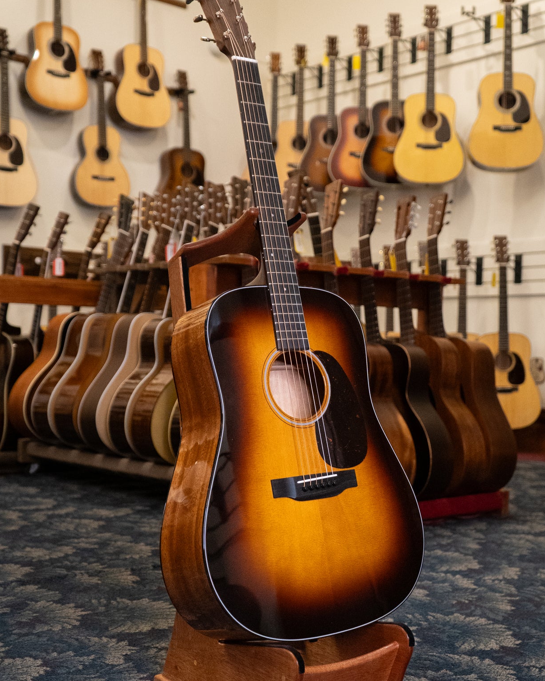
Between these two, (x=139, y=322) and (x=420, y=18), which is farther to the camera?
(x=420, y=18)

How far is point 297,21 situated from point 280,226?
5550 mm

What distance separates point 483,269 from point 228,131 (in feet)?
8.16

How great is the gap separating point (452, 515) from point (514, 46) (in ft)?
10.9

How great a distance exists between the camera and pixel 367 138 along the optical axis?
523 centimetres

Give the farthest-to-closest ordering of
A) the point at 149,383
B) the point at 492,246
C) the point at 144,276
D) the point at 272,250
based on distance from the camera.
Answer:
1. the point at 492,246
2. the point at 144,276
3. the point at 149,383
4. the point at 272,250

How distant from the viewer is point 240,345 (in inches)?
53.5

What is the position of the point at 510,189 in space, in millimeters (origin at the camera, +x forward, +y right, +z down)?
(4900, 1432, -914)

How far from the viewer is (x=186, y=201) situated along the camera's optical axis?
11.4ft

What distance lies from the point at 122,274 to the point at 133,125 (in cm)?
229

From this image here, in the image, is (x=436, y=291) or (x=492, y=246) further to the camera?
(x=492, y=246)

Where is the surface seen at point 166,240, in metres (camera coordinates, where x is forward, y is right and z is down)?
(3.45, -0.45, -0.42)

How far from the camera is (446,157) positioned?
191 inches

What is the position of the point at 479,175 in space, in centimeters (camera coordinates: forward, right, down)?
(507, 129, -103)

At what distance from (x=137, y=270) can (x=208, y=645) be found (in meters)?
2.30

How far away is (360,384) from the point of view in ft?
4.89

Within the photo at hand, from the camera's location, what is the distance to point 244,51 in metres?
1.53

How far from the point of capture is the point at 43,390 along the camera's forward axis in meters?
3.45

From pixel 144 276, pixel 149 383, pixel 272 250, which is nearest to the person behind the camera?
pixel 272 250

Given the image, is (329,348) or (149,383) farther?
(149,383)

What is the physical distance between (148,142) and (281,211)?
468 centimetres

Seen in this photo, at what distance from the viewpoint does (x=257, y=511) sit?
1.27 m

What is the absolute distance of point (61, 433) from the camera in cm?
336
